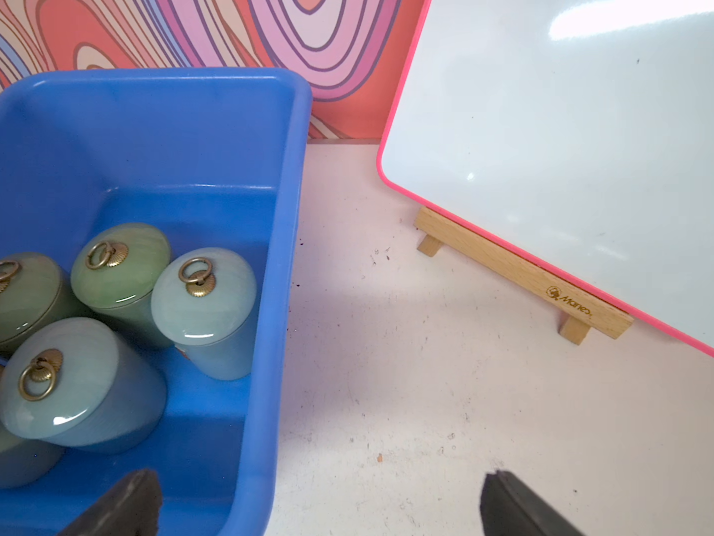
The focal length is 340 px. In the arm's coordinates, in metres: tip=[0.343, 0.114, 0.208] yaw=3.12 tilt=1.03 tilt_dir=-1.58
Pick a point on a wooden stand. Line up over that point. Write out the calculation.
Wooden stand: at (587, 311)
Going straight down, the gripper lands at: (335, 515)
Error right in the picture ≈ 0.215 m
Error up in the picture ≈ 0.139 m
Picture right, in the arm's axes = (cos(yaw), sin(yaw)) = (cos(3.12), sin(3.12)) = (-1.000, 0.022)
Picture up, in the arm's axes = (-sin(yaw), cos(yaw)) = (-0.022, -1.000)
Move = error right · picture right + error up · picture up = 0.215 · (-1.000, 0.022) + 0.139 · (-0.022, -1.000) = (-0.218, -0.134) m
New position = tip + move = (0.343, 0.114) + (-0.218, -0.134) = (0.125, -0.020) m
Distance to move = √((-0.218)² + (-0.134)²) = 0.256 m
Lined up to begin with (within 0.02 m)? 0.256 ≥ 0.02, so no
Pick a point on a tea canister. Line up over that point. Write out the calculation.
Tea canister: at (80, 395)
Going straight down, the gripper lands at: (335, 515)
Error right in the picture ≈ -0.165 m
Error up in the picture ≈ 0.058 m
Picture right, in the arm's axes = (cos(yaw), sin(yaw)) = (cos(3.12), sin(3.12)) = (-1.000, 0.022)
Picture up, in the arm's axes = (-sin(yaw), cos(yaw)) = (-0.022, -1.000)
Move = error right · picture right + error up · picture up = -0.165 · (-1.000, 0.022) + 0.058 · (-0.022, -1.000) = (0.164, -0.062) m
New position = tip + move = (0.343, 0.114) + (0.164, -0.062) = (0.507, 0.052) m
Distance to move = √(0.164² + (-0.062)²) = 0.175 m
Lined up to begin with (within 0.02 m)? 0.175 ≥ 0.02, so no
